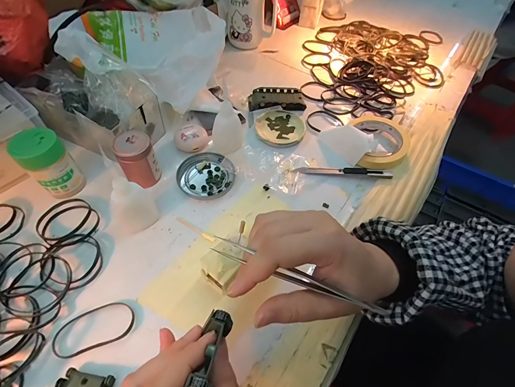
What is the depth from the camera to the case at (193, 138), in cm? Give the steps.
Edge pixels: (173, 138), (208, 138)
Actual size across the view ≈ 5.3 cm
Size in pixels = 208 - 173 = 35 px
Focal length ≈ 280 px
Depth = focal length × actual size / size in pixels = 280 × 5.3 / 35 = 42.4 cm
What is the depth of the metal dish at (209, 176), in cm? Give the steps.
Edge pixels: (176, 175), (235, 175)
Actual size across the view ≈ 8.4 cm
Size in pixels = 235 - 176 = 59 px
Depth = focal length × actual size / size in pixels = 280 × 8.4 / 59 = 39.9 cm
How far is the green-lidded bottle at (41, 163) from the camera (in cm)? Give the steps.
Edge pixels: (21, 131), (77, 193)
Actual size across the view ≈ 10.2 cm
Size in pixels = √((77 - 21)² + (193 - 131)²) = 84 px
Depth = focal length × actual size / size in pixels = 280 × 10.2 / 84 = 34.0 cm
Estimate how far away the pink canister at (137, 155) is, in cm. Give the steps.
Edge pixels: (127, 131), (146, 188)
Actual size across the view ≈ 7.8 cm
Size in pixels = √((146 - 127)² + (188 - 131)²) = 60 px
Depth = focal length × actual size / size in pixels = 280 × 7.8 / 60 = 36.4 cm
